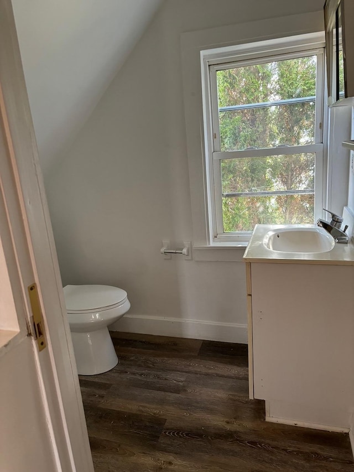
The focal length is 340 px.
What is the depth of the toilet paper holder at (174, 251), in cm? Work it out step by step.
Edges: (160, 249), (191, 251)
Actual span ≈ 21.2 cm
Span in the image = √((191 − 160)² + (251 − 249)²) = 31 px
Distance from the camera = focal length × actual span ÷ span in the image = 340 × 21.2 ÷ 31 = 232.5 cm
